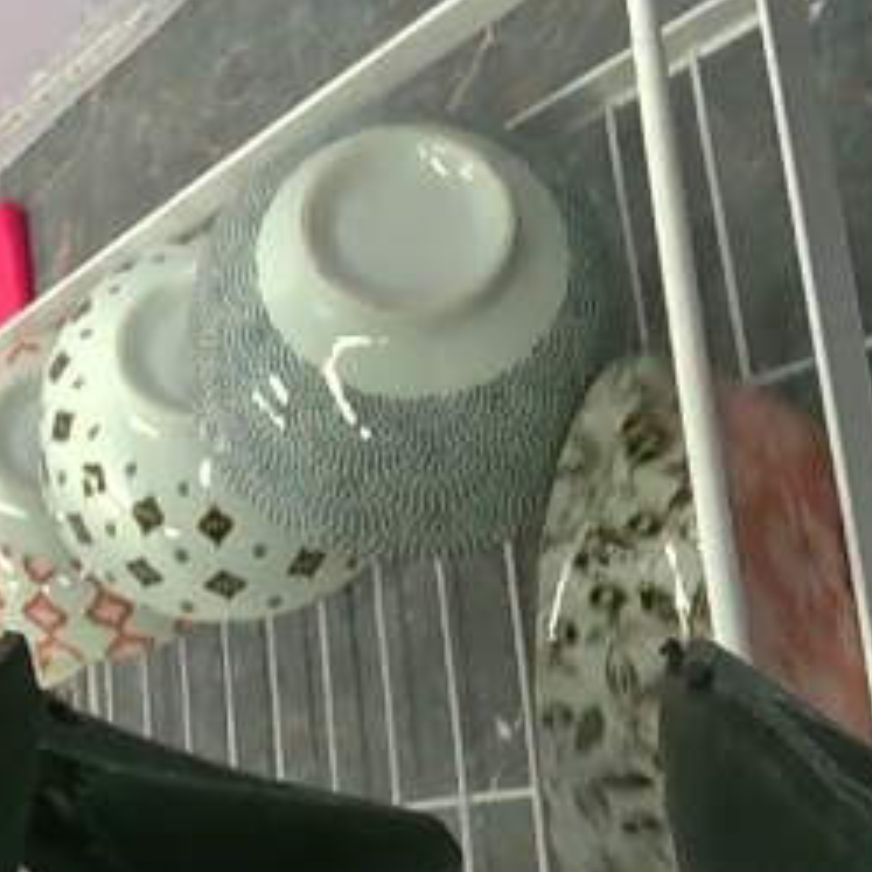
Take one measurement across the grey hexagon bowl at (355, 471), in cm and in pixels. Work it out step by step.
Physical span ≈ 10.3 cm
Edge pixels: (291, 530), (503, 131)
Span in pixels = √((503 - 291)² + (530 - 131)²) = 452 px
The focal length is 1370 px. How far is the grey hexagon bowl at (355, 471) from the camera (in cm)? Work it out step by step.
Depth = focal length × physical span / span in pixels = 1370 × 10.3 / 452 = 31.2 cm
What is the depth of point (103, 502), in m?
0.363
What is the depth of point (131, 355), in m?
0.354
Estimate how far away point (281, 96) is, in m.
0.531
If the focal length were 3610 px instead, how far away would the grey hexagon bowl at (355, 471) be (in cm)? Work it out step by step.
Depth = focal length × physical span / span in pixels = 3610 × 10.3 / 452 = 82.3 cm
